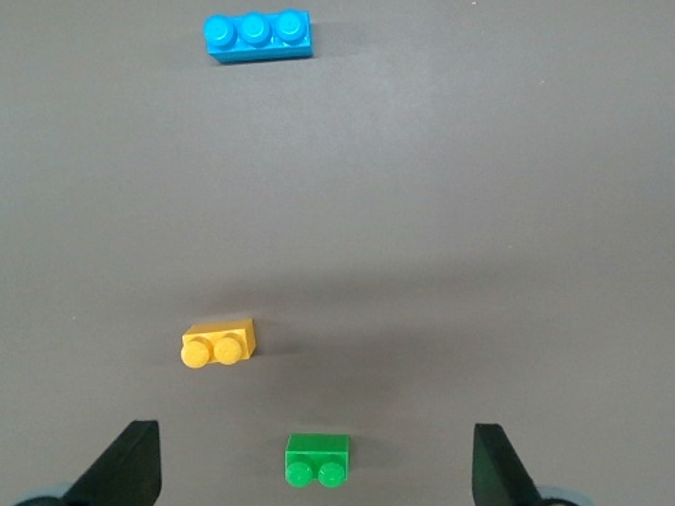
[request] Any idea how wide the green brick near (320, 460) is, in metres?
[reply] My estimate is 0.064 m.
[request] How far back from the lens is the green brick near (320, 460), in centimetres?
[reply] It's 52.8 cm away.
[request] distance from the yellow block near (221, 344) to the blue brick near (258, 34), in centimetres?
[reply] About 28.5 cm, straight-line.
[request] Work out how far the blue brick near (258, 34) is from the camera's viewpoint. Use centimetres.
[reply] It's about 47.1 cm away.
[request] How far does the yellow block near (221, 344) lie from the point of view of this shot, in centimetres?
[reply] It's 50.0 cm away.
